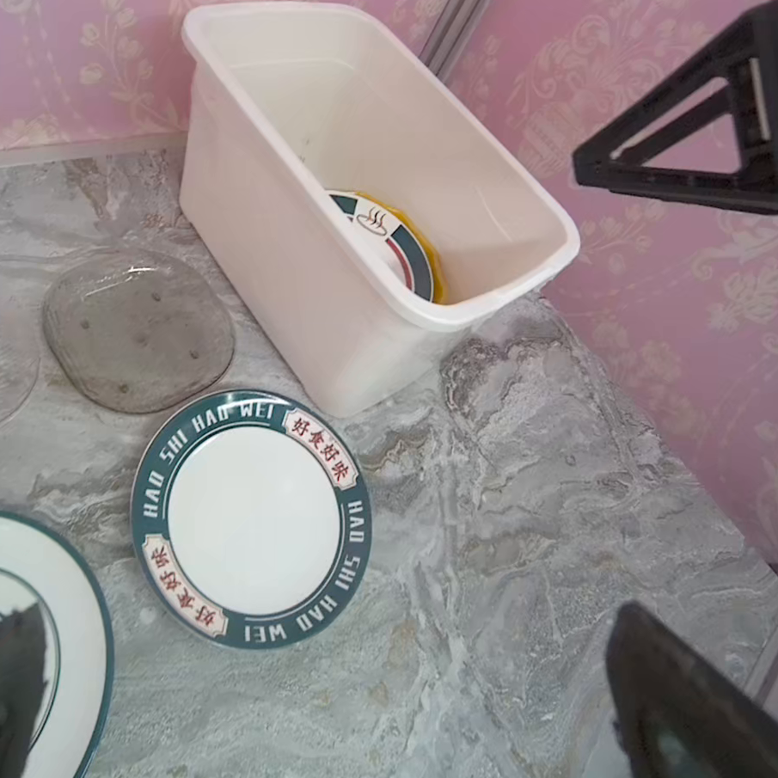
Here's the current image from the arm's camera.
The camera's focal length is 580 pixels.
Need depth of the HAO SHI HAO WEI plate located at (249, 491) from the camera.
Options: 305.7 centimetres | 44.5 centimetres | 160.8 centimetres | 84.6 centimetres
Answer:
44.5 centimetres
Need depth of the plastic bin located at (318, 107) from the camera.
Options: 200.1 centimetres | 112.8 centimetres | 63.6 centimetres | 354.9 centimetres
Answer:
63.6 centimetres
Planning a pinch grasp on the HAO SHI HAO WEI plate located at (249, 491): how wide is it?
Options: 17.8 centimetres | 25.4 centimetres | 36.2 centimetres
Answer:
17.8 centimetres
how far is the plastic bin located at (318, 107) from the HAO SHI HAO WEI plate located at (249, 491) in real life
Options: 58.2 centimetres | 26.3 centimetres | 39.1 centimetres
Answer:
39.1 centimetres
